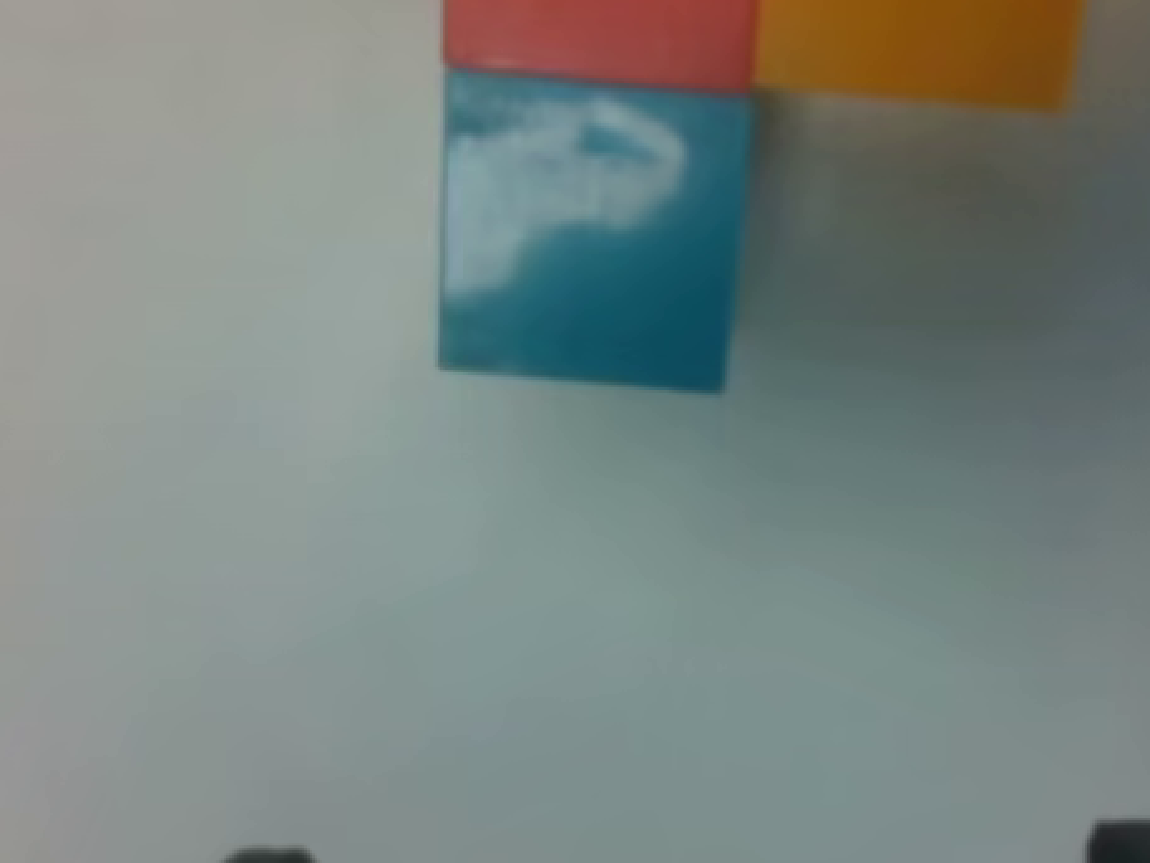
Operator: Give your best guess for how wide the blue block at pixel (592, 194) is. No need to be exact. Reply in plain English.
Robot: My estimate is 4 cm.
